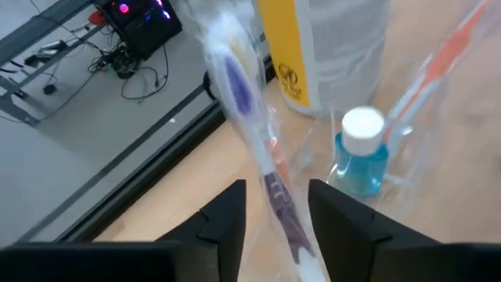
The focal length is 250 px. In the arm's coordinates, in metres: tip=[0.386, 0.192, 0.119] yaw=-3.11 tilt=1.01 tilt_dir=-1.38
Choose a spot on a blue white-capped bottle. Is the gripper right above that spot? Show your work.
Blue white-capped bottle: pixel (362, 157)
Spot straight below the gripper: (289, 219)
Gap right in the picture ≈ 0.048 m
Gap up in the picture ≈ 0.037 m
Picture right, in the arm's axes = (cos(yaw), sin(yaw)) = (cos(-3.11), sin(-3.11)) = (-1.000, -0.032)
Picture up, in the arm's axes = (-sin(yaw), cos(yaw)) = (0.032, -1.000)
Move = gap right × picture right + gap up × picture up = 0.048 × (-1.000, -0.032) + 0.037 × (0.032, -1.000) = (-0.047, -0.039) m
Target = tip + move = (0.386, 0.192) + (-0.047, -0.039) = (0.339, 0.153) m
Distance to move = √((-0.047)² + (-0.039)²) = 0.061 m
Lined up (within 0.02 m)? 0.061 ≥ 0.02, so no
